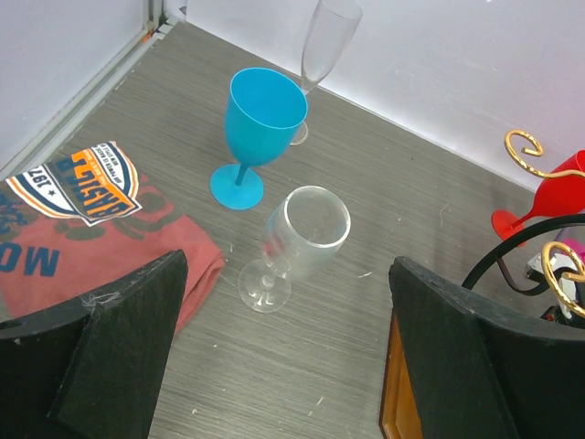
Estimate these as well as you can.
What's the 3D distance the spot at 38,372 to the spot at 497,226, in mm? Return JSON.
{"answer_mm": 696}
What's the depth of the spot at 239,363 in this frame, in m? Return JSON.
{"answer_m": 0.388}
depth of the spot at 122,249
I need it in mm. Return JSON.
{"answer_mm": 359}
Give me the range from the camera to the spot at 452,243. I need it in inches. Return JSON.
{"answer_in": 22.6}
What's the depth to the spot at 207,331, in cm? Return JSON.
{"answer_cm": 39.2}
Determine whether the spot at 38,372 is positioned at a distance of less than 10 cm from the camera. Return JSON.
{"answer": true}
